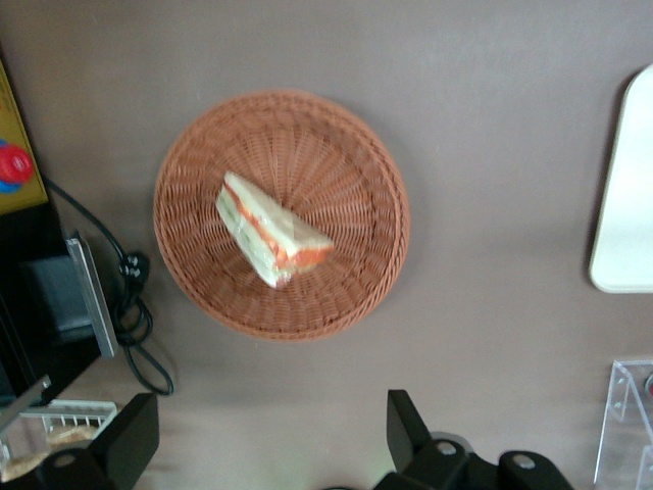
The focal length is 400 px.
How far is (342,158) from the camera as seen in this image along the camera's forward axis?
44.9 cm

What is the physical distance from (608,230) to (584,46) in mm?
212

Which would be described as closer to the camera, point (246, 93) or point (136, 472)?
point (136, 472)

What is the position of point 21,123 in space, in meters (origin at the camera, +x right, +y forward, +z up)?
(-0.364, 0.467, 0.151)

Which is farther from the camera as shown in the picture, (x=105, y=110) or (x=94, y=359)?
(x=94, y=359)

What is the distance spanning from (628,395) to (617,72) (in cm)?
41.9

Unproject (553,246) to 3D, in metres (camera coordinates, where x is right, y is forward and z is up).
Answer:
(0.279, 0.489, 0.005)

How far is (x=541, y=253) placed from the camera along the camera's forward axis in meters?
0.493

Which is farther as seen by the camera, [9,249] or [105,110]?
[105,110]

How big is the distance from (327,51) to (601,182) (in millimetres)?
355

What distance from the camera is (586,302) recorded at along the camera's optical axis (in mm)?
507

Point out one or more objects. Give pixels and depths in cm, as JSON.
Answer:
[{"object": "round reddish-brown wicker basket", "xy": [347, 154], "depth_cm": 44.4}, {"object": "sandwich", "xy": [271, 230], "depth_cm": 43.2}, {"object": "cream tray", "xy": [629, 204], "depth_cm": 46.6}]

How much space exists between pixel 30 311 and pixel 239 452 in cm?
35.4

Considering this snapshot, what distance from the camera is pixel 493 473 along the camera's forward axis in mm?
103

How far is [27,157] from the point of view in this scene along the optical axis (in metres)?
0.463

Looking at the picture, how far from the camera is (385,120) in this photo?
46.1 centimetres

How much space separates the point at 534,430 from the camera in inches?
22.24

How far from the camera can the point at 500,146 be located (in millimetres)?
461
